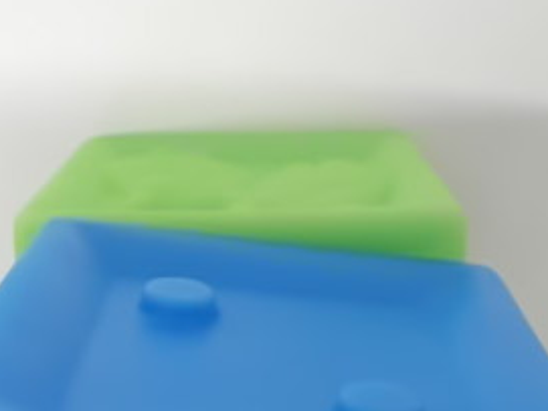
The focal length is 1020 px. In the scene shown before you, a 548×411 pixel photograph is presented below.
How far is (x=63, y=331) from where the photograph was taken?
0.302ft

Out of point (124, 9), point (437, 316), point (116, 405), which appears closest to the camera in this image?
point (116, 405)

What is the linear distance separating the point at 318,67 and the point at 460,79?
23mm

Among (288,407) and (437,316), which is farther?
(437,316)

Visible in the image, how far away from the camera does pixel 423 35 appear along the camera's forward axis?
0.539 feet

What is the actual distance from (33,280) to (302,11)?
0.253 ft

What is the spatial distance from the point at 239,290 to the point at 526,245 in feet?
0.260

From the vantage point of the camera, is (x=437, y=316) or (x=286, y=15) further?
(x=286, y=15)

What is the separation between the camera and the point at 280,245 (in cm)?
12.1

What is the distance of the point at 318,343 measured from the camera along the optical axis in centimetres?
9.7

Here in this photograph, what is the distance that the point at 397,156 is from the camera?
152mm

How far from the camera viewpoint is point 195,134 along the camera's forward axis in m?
0.166

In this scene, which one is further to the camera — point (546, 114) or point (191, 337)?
point (546, 114)

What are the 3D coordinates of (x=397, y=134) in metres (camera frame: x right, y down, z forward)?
(0.020, -0.011, 0.166)

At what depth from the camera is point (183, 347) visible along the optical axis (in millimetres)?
93

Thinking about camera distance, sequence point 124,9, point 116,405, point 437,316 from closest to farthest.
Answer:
point 116,405 < point 437,316 < point 124,9

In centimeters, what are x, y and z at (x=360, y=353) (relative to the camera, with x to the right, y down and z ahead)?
(0.8, 1.4, 9.5)

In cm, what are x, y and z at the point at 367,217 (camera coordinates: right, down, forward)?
(1.1, 0.1, 12.1)

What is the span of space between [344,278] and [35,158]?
2.91 inches

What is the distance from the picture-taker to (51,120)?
6.58 inches

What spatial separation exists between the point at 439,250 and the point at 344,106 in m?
0.052

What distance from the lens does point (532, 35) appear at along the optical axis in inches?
6.47

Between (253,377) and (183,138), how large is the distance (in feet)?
0.267
